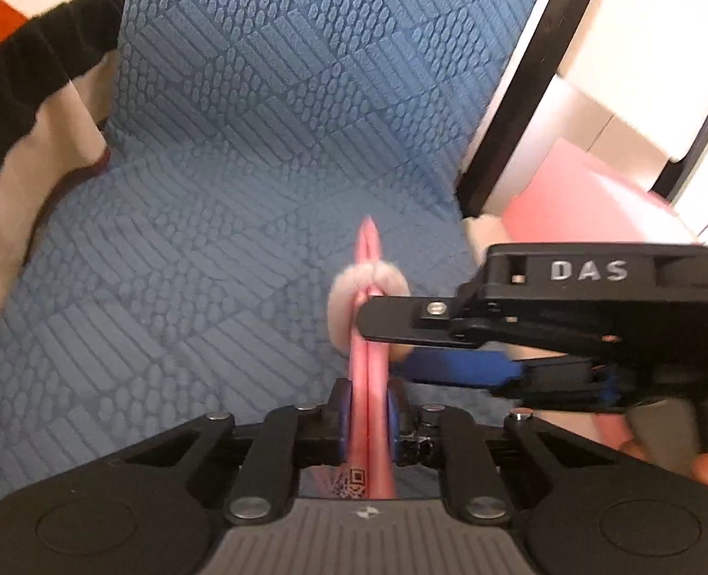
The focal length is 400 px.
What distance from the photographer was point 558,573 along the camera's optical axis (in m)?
0.04

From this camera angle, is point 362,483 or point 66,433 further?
point 66,433

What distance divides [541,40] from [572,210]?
6.78 inches

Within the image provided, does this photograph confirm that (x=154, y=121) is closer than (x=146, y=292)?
No

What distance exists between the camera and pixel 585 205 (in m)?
0.31

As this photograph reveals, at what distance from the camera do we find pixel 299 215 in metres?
0.32

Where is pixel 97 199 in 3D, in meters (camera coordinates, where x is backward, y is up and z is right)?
(-0.254, 0.068, -0.196)

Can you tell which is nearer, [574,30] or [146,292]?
[146,292]

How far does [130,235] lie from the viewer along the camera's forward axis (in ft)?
0.81

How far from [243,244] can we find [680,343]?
0.865ft

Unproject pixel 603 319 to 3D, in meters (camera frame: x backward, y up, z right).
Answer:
(-0.092, -0.008, 0.067)

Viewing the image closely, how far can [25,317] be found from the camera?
179 millimetres

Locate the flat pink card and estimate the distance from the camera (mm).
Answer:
(367,365), 148 mm

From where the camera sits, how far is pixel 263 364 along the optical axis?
0.22 m

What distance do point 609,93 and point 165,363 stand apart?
0.47 m

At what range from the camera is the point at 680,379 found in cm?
9.3

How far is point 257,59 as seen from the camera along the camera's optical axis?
29.3 centimetres

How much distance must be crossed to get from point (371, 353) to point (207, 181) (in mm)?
234
